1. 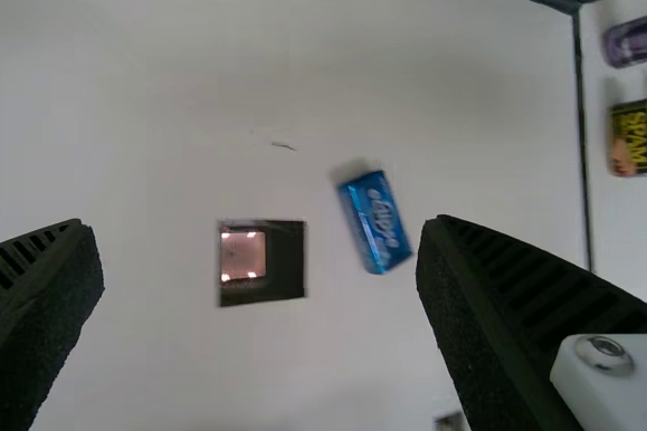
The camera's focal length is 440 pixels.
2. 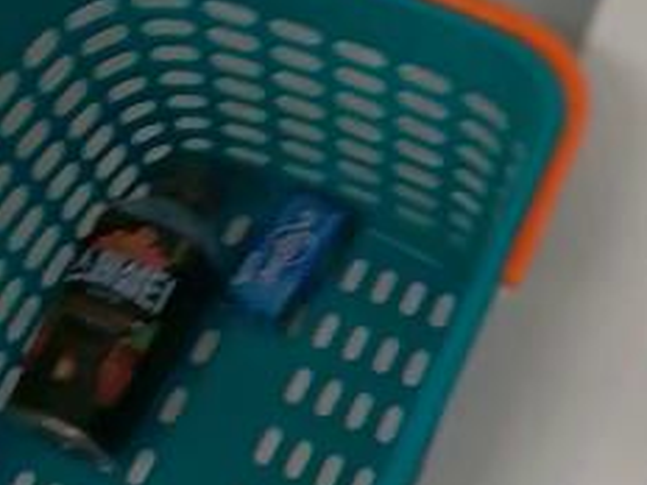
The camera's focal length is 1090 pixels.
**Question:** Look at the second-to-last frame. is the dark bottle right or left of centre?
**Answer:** right

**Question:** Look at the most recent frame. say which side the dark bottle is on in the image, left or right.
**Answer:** left

